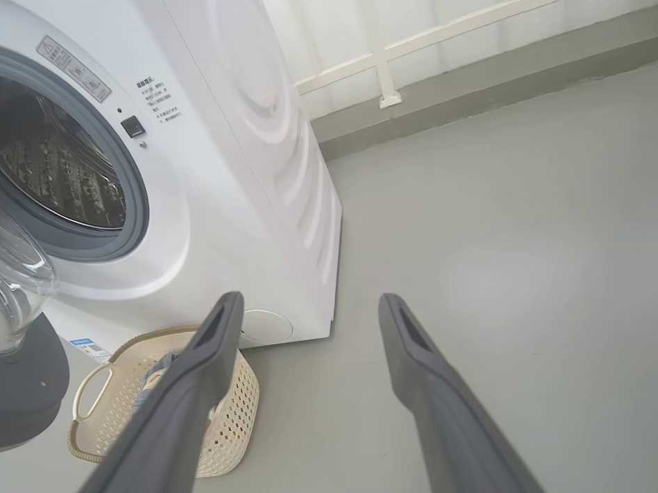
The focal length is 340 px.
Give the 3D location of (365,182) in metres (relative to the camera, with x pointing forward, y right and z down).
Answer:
(1.065, 0.108, -0.192)

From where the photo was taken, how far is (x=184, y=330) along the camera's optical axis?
61.1 centimetres

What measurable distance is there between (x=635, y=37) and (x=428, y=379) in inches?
54.55

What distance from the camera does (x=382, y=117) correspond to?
3.964ft

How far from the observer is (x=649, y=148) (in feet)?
2.500

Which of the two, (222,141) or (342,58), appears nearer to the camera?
(222,141)

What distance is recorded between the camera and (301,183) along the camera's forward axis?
66.7 cm

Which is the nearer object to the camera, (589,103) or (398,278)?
(398,278)

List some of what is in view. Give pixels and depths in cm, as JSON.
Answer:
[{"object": "floor", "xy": [503, 275], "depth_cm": 64.2}]

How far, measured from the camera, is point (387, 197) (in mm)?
967

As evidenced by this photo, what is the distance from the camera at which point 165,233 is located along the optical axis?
1.681ft

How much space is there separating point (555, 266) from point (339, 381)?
1.399ft

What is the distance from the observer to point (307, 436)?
0.525 meters

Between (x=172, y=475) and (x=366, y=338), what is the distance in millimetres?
602

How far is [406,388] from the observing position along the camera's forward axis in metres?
0.085

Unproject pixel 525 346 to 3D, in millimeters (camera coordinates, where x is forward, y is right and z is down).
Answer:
(528, 296, 152)

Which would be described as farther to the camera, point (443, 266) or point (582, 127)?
point (582, 127)

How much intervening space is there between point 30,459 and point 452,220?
110.0 centimetres
